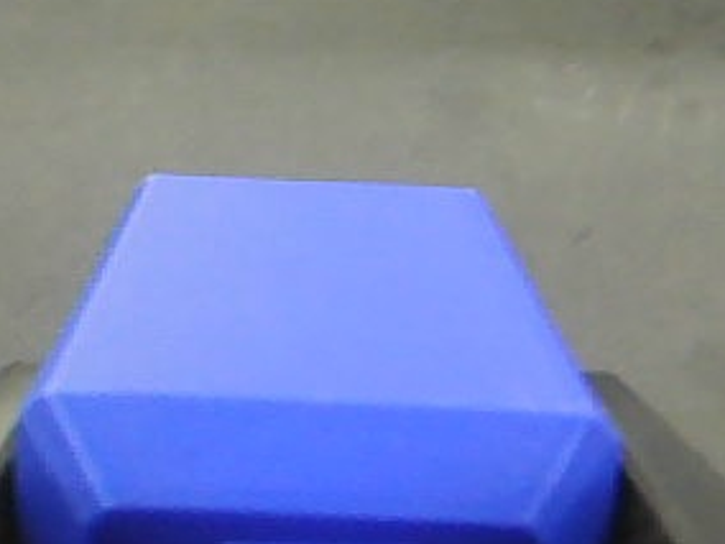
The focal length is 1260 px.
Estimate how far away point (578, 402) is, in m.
0.101
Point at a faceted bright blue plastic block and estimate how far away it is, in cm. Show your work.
Location: (320, 455)
Endpoints: (19, 487), (616, 487)
Apparent size = 616 - 19 = 597 px
Real size ~ 4.5 cm
Depth = focal length * real size / apparent size = 1260 * 4.5 / 597 = 9.5 cm
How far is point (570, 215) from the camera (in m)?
0.565
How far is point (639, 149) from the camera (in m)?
0.599
